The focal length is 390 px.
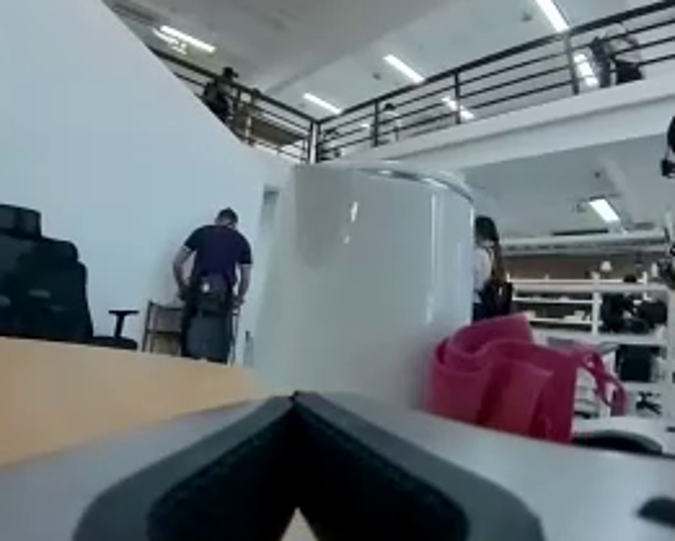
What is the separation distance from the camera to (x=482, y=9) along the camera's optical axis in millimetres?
4942

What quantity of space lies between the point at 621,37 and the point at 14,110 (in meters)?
5.669

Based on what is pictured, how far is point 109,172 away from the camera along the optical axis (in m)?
2.750

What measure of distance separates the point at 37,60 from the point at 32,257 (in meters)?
1.552

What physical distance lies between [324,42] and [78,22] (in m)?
4.827

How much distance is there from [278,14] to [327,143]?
2848 millimetres

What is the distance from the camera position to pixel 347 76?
23.710ft

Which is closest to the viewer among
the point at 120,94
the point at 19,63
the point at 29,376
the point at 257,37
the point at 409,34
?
the point at 29,376

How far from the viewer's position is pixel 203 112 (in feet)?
11.136

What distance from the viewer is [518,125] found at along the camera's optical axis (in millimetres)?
3665

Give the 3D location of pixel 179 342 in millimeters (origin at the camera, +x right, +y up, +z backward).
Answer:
(-1334, -653, -3209)

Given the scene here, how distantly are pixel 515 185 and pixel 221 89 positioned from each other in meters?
4.476

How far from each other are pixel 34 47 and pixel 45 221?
1.373 metres

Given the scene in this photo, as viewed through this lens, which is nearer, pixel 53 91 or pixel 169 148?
pixel 53 91

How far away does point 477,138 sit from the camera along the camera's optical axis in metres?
4.041

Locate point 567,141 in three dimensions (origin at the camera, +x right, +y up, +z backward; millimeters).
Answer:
(2249, 1167, -3391)

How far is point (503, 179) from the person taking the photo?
449.1 centimetres

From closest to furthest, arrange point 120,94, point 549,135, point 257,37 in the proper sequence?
point 120,94, point 549,135, point 257,37

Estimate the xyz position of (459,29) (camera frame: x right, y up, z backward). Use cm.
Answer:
(206.8, 380.5, -548.0)

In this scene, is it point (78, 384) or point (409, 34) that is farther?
point (409, 34)

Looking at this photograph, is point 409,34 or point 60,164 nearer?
point 60,164

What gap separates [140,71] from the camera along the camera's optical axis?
285.9 centimetres

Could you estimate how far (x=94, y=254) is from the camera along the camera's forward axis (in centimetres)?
268.3
